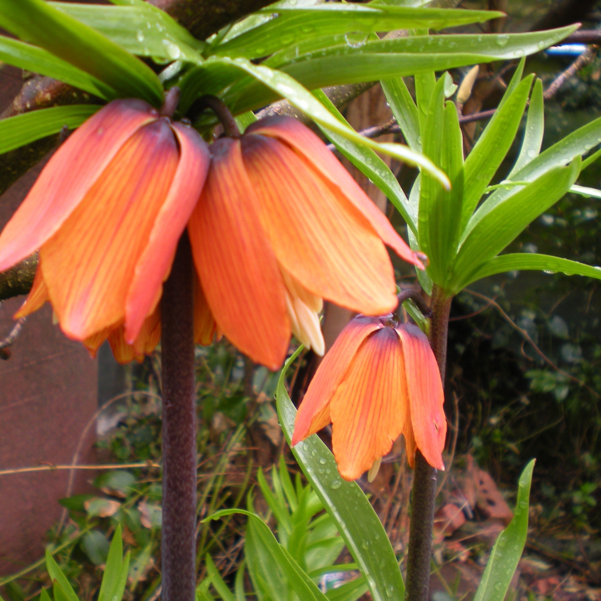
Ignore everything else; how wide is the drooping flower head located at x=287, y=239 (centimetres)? 4.6 cm
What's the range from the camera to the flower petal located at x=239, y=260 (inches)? 6.3 in
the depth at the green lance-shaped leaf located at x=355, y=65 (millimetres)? 171 mm
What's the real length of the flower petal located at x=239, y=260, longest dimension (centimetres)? 5.3 cm
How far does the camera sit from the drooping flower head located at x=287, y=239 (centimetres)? 16.2 cm
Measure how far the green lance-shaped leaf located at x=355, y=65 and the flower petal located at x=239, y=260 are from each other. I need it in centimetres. 5.8 cm
